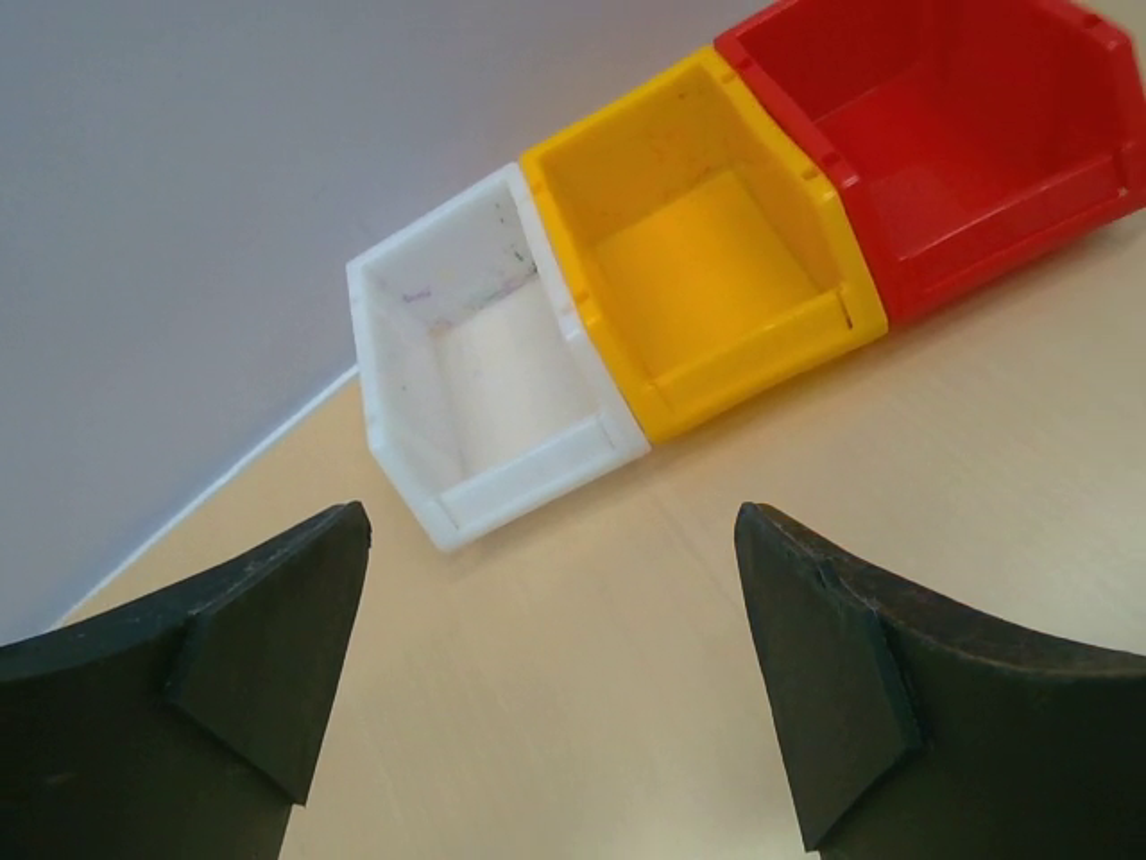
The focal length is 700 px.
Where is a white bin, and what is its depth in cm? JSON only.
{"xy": [495, 404], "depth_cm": 42.4}
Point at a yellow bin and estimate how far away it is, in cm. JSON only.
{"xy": [702, 237], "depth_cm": 41.3}
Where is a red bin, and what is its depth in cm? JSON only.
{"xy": [973, 126], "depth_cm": 36.3}
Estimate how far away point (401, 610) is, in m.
0.390
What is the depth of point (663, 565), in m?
0.338
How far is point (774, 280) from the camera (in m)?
0.378
